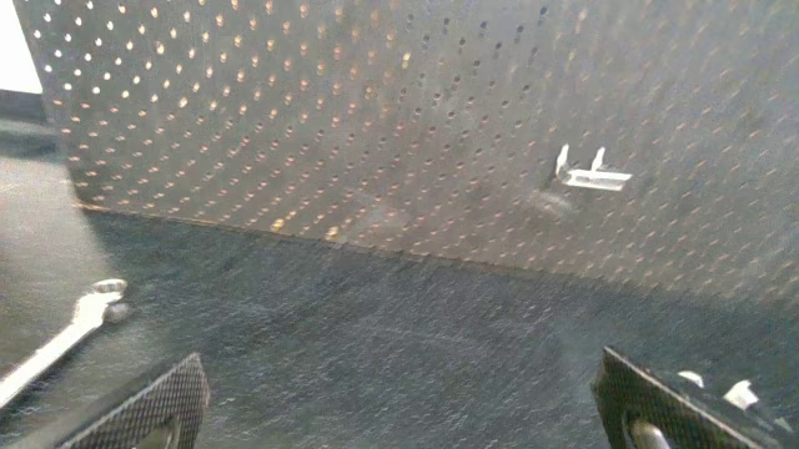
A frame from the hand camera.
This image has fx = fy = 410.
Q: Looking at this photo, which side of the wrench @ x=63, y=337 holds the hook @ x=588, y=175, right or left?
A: Right
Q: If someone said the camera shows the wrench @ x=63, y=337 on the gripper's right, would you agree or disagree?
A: Disagree
